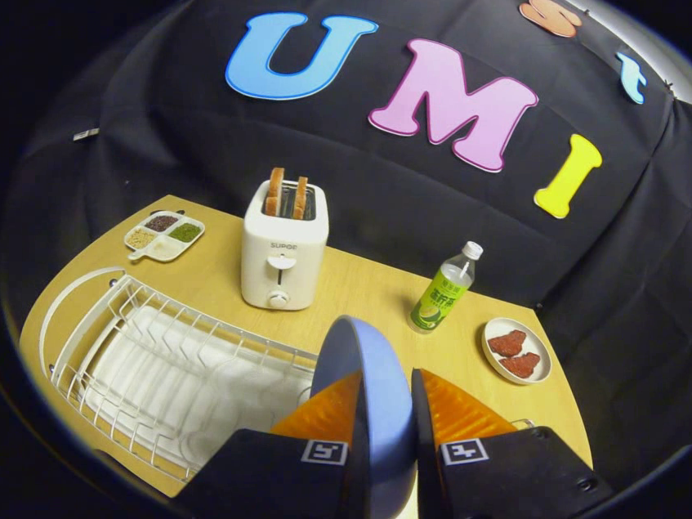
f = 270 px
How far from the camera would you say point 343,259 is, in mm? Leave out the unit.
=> 599
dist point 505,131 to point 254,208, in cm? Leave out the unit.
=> 56.1
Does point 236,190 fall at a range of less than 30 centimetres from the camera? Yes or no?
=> No.
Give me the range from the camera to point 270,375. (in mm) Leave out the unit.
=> 315
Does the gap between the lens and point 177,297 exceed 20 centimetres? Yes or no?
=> Yes.
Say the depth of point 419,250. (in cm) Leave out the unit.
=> 68.5
